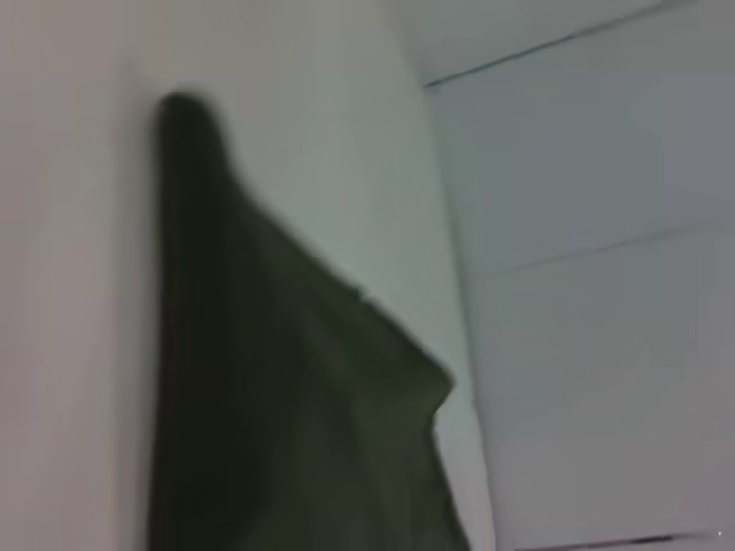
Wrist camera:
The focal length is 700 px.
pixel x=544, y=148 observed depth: 103.0 cm
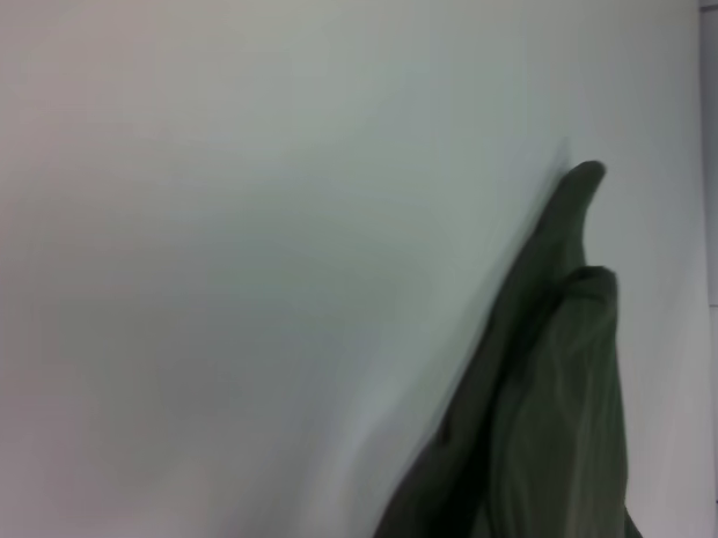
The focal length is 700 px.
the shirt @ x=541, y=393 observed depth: 23.5 cm
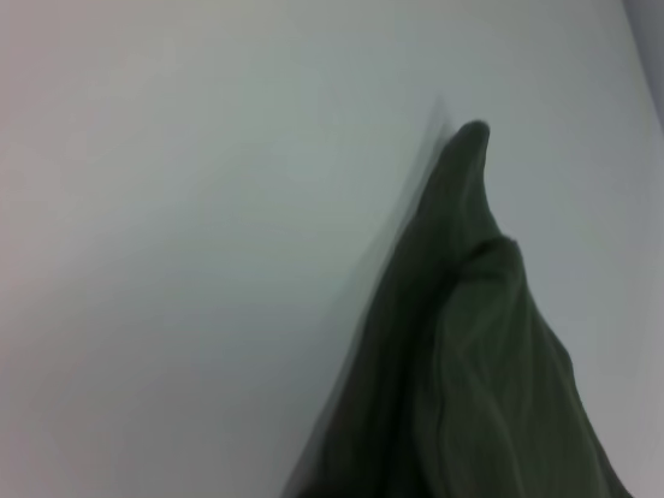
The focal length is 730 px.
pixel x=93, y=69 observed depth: 15.3 cm
